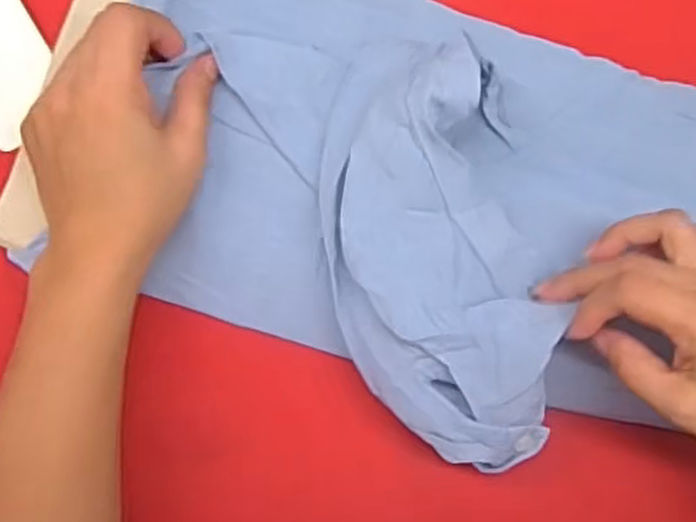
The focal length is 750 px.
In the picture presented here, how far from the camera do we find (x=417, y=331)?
14.23 inches

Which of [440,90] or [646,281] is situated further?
[440,90]

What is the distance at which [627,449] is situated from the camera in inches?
16.88

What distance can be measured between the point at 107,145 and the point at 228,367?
0.431 ft

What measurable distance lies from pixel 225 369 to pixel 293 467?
0.223 feet

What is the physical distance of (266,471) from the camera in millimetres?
427

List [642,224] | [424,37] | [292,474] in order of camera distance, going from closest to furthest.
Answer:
[642,224] < [424,37] < [292,474]

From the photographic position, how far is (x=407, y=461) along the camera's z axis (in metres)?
0.44

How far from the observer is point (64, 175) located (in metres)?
0.37

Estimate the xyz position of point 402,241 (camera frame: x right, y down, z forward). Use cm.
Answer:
(2.8, -1.0, 37.1)

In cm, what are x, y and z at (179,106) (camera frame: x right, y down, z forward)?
(-8.1, -7.7, 39.1)

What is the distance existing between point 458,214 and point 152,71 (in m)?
0.17

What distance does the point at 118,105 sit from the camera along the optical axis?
36.1 centimetres

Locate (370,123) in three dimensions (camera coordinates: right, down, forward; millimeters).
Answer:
(12, -68, 374)

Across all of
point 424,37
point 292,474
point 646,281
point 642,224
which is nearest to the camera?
point 646,281

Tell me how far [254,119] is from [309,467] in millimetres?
194

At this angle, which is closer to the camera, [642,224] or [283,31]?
[642,224]

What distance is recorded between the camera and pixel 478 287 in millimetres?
366

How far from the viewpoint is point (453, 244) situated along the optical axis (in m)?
0.37

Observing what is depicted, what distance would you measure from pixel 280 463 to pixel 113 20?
0.791 ft

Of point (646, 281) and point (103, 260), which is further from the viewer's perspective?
point (103, 260)

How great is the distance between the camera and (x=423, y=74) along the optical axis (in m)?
0.36

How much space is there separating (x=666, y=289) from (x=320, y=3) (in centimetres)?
23.3
